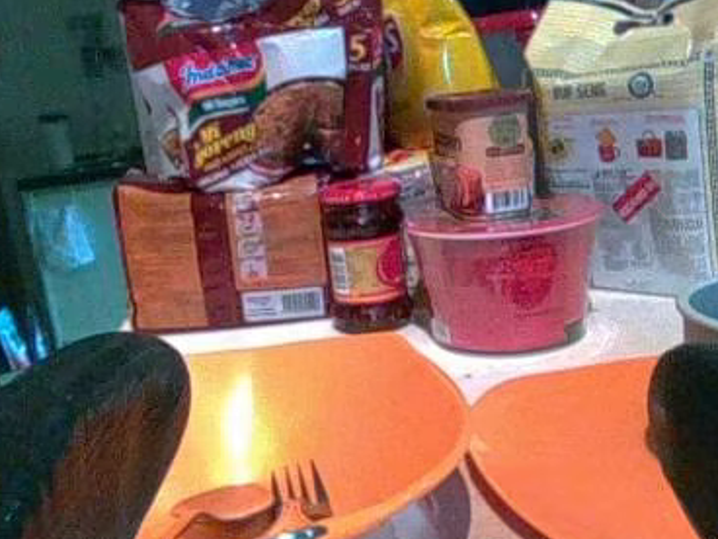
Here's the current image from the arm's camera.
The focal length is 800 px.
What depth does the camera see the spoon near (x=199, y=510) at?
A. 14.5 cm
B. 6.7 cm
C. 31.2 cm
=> C. 31.2 cm
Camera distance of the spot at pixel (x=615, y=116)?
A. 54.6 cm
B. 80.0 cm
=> A. 54.6 cm
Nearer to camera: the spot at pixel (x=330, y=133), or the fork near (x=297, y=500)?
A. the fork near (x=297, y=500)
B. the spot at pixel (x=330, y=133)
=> A. the fork near (x=297, y=500)
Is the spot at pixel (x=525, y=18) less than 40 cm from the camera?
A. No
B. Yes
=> A. No
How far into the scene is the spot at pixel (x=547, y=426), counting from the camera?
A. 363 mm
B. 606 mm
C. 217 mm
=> A. 363 mm
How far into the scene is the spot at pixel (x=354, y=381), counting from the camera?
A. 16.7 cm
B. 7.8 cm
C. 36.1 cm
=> C. 36.1 cm
